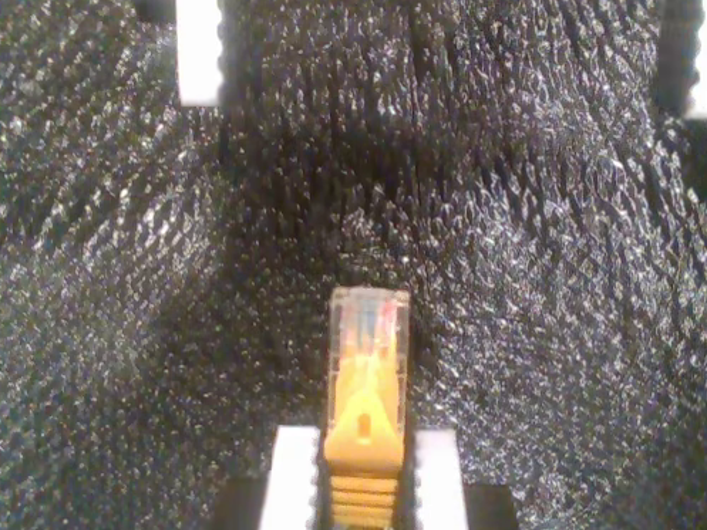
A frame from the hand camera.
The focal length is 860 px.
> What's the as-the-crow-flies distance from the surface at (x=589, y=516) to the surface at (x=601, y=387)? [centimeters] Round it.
6cm
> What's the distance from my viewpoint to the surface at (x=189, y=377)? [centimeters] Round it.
43cm
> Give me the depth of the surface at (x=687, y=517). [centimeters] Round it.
43cm
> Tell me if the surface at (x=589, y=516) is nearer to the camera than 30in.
Yes
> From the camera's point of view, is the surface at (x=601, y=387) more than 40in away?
No
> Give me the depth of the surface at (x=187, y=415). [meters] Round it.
0.43m
